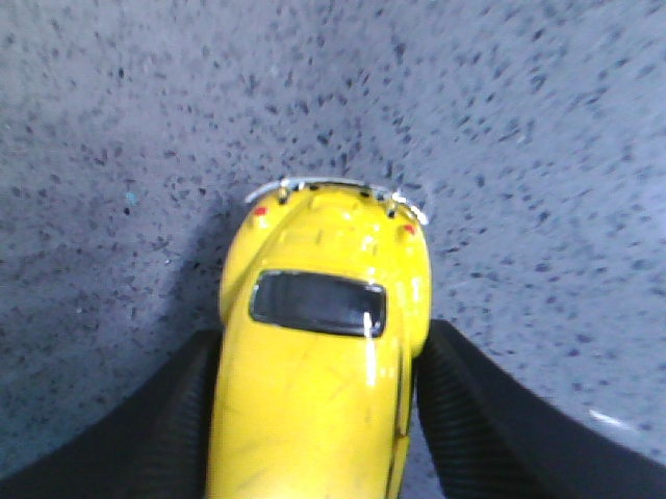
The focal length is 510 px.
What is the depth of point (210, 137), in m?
0.143
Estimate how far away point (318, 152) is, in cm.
14.1
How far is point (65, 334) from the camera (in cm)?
15.1
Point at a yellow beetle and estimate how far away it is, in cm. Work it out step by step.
Location: (325, 286)
Opposite edges: (225, 335), (420, 348)
Span in the image = √((420 - 225)² + (348 - 335)²) = 195 px
Real span ≈ 4.0 cm
Distance = focal length · real span / span in the image = 510 · 4.0 / 195 = 10.5 cm
